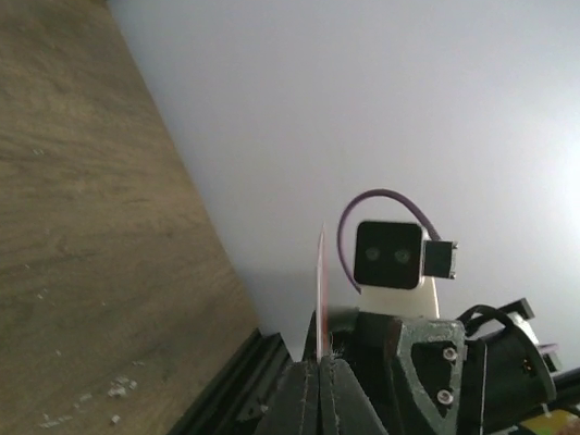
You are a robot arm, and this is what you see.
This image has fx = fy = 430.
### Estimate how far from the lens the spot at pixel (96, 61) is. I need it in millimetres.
The spot at pixel (96, 61) sits about 647mm away.

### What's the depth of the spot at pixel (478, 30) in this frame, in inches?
I'd estimate 28.2in.

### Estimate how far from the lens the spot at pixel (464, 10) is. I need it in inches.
That's 28.3in.

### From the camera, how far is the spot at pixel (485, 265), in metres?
It's roughly 0.737m from the lens.

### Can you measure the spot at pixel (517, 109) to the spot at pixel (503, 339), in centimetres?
55.8cm or so.

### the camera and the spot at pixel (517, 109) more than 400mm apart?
Yes

